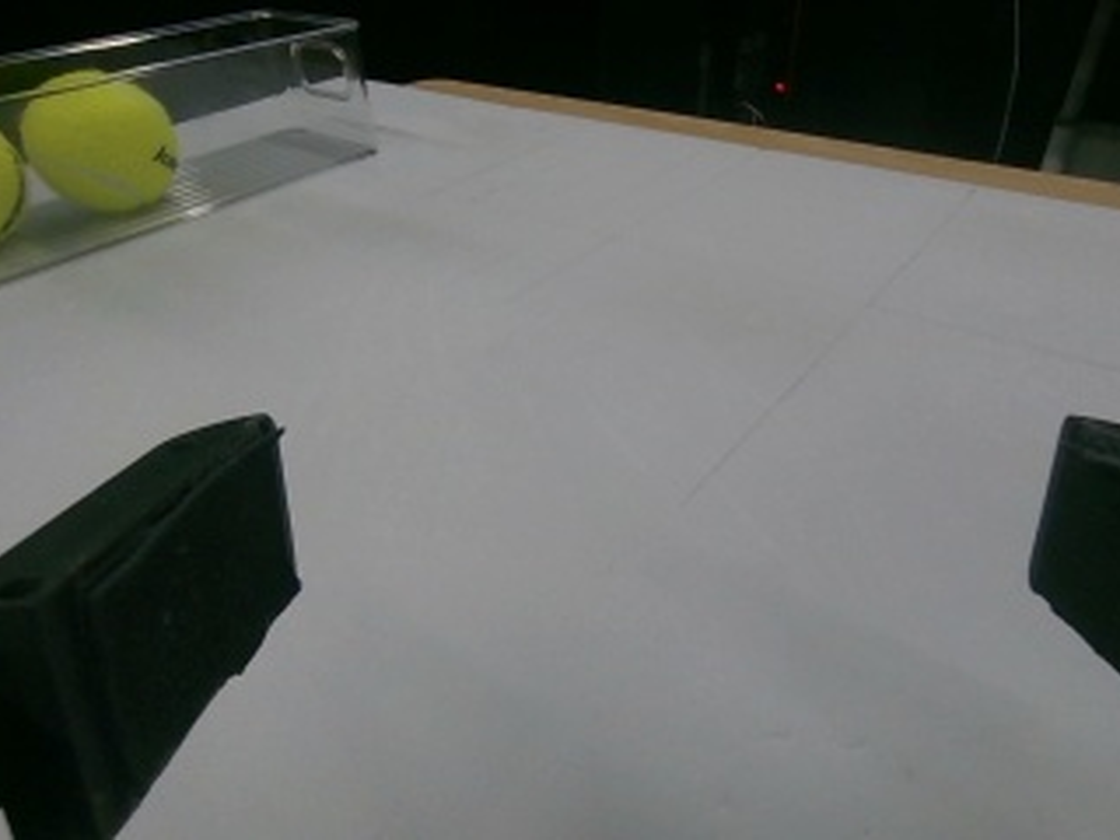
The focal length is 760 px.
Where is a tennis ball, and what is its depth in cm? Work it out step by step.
Location: (96, 124)
Edge pixels: (77, 202), (121, 81)
Size in pixels = sqrt((121 - 77)^2 + (202 - 81)^2) = 129 px
Actual size: about 5.8 cm
Distance from the camera = focal length * actual size / size in pixels = 760 * 5.8 / 129 = 34.2 cm
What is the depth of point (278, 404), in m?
0.25
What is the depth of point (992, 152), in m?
1.43
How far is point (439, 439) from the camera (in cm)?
23.2
